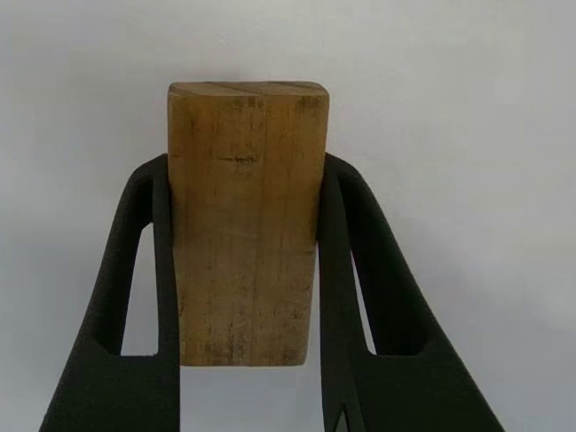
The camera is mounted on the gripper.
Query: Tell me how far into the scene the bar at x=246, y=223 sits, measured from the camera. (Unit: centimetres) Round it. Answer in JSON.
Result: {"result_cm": 13}
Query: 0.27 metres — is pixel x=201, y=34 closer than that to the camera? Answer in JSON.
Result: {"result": true}
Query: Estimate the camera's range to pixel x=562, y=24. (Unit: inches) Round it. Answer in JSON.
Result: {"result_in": 7}
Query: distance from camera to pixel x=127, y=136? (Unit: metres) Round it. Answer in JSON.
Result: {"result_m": 0.16}
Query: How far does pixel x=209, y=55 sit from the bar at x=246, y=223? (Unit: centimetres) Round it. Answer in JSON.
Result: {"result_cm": 6}
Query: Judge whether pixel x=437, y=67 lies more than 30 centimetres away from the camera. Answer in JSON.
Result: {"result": false}
